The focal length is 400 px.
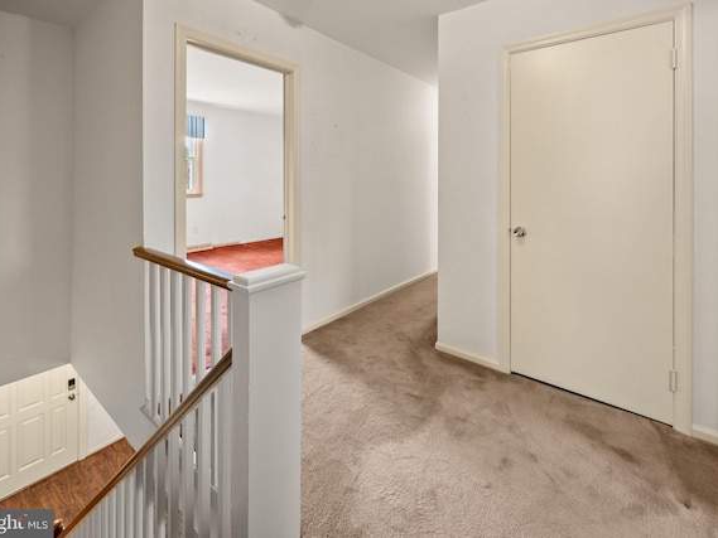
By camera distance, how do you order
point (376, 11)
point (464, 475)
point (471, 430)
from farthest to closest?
1. point (376, 11)
2. point (471, 430)
3. point (464, 475)

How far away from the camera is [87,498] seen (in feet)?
13.3

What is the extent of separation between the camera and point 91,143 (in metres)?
2.77

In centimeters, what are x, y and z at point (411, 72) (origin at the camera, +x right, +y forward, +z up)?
(57, 426, 211)

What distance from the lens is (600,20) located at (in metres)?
2.01

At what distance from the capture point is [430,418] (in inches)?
79.4

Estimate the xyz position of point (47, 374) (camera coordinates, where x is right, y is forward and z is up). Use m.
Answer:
(-3.22, 4.21, -1.10)

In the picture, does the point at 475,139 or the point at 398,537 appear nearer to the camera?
the point at 398,537

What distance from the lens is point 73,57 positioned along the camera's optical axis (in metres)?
3.01

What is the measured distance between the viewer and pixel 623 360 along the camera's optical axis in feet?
6.75

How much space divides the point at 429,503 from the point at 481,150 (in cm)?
200

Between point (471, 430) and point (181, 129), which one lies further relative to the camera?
point (181, 129)

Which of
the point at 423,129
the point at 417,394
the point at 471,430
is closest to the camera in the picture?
the point at 471,430

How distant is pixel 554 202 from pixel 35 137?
3555 mm

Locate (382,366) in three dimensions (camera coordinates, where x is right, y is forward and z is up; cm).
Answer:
(16, 264, -64)

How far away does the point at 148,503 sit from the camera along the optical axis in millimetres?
1675

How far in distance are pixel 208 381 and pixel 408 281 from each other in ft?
11.6

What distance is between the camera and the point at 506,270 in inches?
96.9

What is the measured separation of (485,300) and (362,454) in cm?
132

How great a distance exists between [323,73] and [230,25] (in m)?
0.88

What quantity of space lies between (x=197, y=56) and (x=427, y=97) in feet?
8.40

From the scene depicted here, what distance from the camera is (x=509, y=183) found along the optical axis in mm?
2399

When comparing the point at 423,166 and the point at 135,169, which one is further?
the point at 423,166
